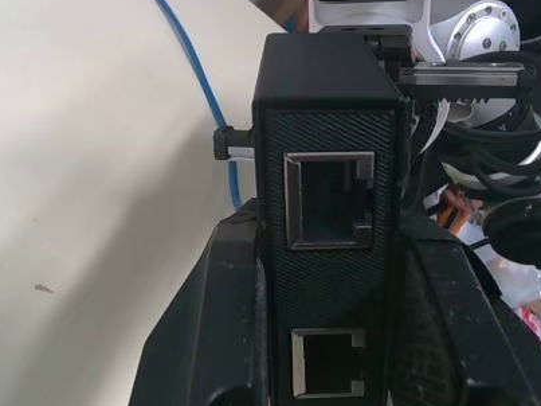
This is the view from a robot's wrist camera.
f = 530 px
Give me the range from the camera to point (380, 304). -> 8.0 centimetres.
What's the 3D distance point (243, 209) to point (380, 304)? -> 2.9 centimetres.
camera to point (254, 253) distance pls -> 7.8 centimetres.
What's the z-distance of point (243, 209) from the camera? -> 9.4 centimetres.
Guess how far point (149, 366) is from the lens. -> 6.3 centimetres.
